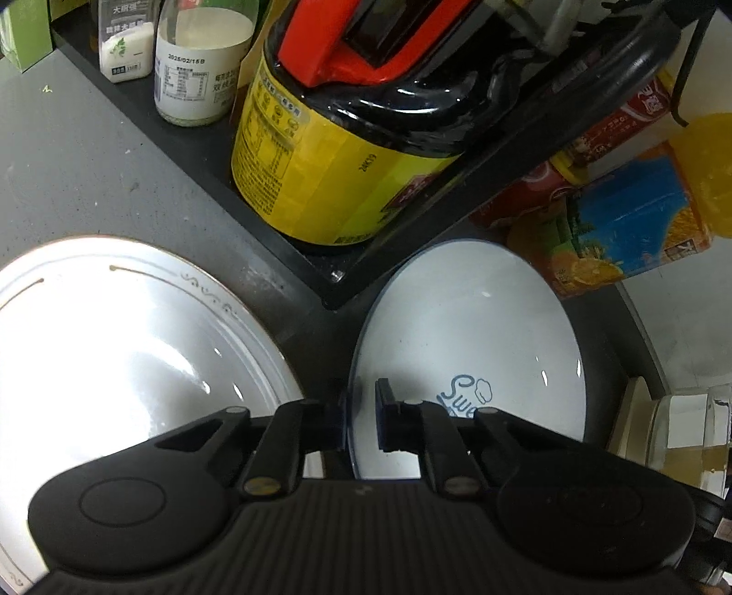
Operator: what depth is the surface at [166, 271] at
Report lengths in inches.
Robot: Roughly 5.1 inches
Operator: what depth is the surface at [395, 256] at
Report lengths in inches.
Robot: Roughly 5.0 inches
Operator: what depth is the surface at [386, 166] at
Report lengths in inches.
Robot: Roughly 4.4 inches
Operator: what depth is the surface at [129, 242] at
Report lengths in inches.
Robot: Roughly 4.8 inches
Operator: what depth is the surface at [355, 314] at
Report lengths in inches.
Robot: Roughly 7.7 inches
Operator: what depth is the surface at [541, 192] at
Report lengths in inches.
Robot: Roughly 8.2 inches
